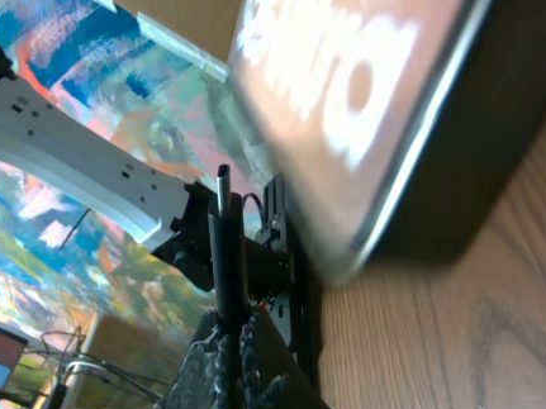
Q1. Camera-wise, point column 207, row 257 or point column 167, row 327, which is closer?
(A) point column 167, row 327 (B) point column 207, row 257
A1. (B)

Q2. Say how far point column 167, row 327 is from point column 207, row 257.
(A) 46.9 cm (B) 127.4 cm (C) 28.5 cm (D) 77.3 cm
A2. (B)

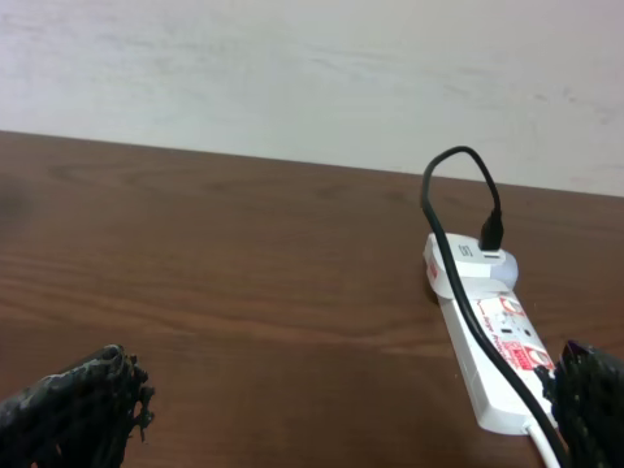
Q3. Camera-wise, point column 13, row 316 or point column 378, row 85, which is closer?
(A) point column 378, row 85 (B) point column 13, row 316
A3. (B)

Q4. Say how far point column 378, row 85 is from point column 263, row 410.
(A) 43.0 cm (B) 20.7 cm (C) 9.9 cm
A4. (A)

